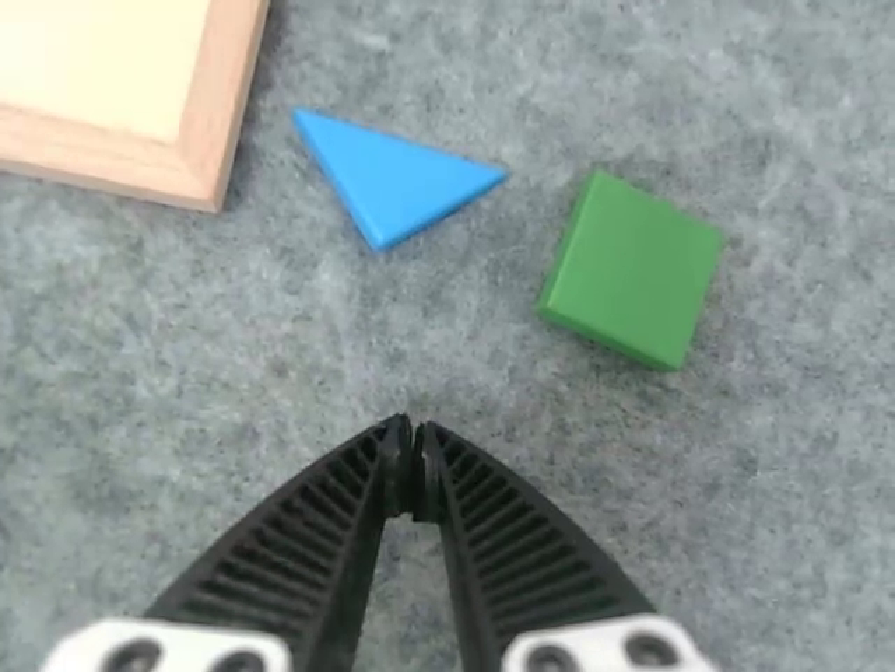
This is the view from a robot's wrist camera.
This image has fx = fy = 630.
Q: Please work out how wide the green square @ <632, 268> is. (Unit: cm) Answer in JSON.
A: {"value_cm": 3.6}
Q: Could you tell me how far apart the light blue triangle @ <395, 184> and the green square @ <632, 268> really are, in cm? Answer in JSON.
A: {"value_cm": 5.7}
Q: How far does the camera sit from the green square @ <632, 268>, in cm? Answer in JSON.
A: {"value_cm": 14.4}
